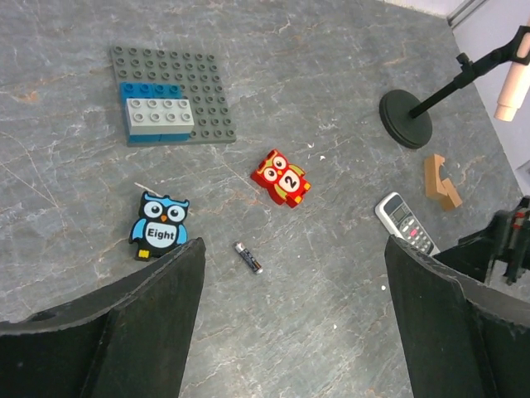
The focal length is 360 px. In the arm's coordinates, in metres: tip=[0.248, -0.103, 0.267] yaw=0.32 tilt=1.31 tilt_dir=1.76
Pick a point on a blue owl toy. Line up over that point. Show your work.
Blue owl toy: pixel (159, 232)
Going straight down, the gripper lands at: (180, 308)
Gap right in the picture ~ -0.034 m
Gap up in the picture ~ 0.070 m
Picture right, in the arm's axes = (cos(yaw), sin(yaw)) = (cos(0.32), sin(0.32)) = (0.949, 0.315)
Picture up, in the arm's axes = (-sin(yaw), cos(yaw)) = (-0.315, 0.949)
Move = gap right * picture right + gap up * picture up = -0.034 * (0.949, 0.315) + 0.070 * (-0.315, 0.949) = (-0.054, 0.056) m
Goal = tip + move = (0.248, -0.103) + (-0.054, 0.056) = (0.194, -0.047) m
Length of the move = sqrt((-0.054)**2 + 0.056**2) = 0.078 m
Already lined up (within 0.02 m)? 0.078 >= 0.02, so no
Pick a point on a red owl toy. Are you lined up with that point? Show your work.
Red owl toy: pixel (278, 176)
Going straight down, the gripper lands at: (180, 308)
Gap right in the picture ~ 0.097 m
Gap up in the picture ~ 0.165 m
Picture right, in the arm's axes = (cos(yaw), sin(yaw)) = (cos(0.32), sin(0.32)) = (0.949, 0.315)
Picture up, in the arm's axes = (-sin(yaw), cos(yaw)) = (-0.315, 0.949)
Move = gap right * picture right + gap up * picture up = 0.097 * (0.949, 0.315) + 0.165 * (-0.315, 0.949) = (0.040, 0.187) m
Goal = tip + move = (0.248, -0.103) + (0.040, 0.187) = (0.288, 0.084) m
Length of the move = sqrt(0.040**2 + 0.187**2) = 0.191 m
Lined up (within 0.02 m)? 0.191 >= 0.02, so no
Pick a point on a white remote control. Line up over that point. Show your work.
White remote control: pixel (393, 211)
Going straight down, the gripper lands at: (180, 308)
Gap right in the picture ~ 0.290 m
Gap up in the picture ~ 0.154 m
Picture right, in the arm's axes = (cos(yaw), sin(yaw)) = (cos(0.32), sin(0.32)) = (0.949, 0.315)
Picture up, in the arm's axes = (-sin(yaw), cos(yaw)) = (-0.315, 0.949)
Move = gap right * picture right + gap up * picture up = 0.290 * (0.949, 0.315) + 0.154 * (-0.315, 0.949) = (0.227, 0.237) m
Goal = tip + move = (0.248, -0.103) + (0.227, 0.237) = (0.475, 0.134) m
Length of the move = sqrt(0.227**2 + 0.237**2) = 0.328 m
Already lined up (within 0.02 m)? 0.328 >= 0.02, so no
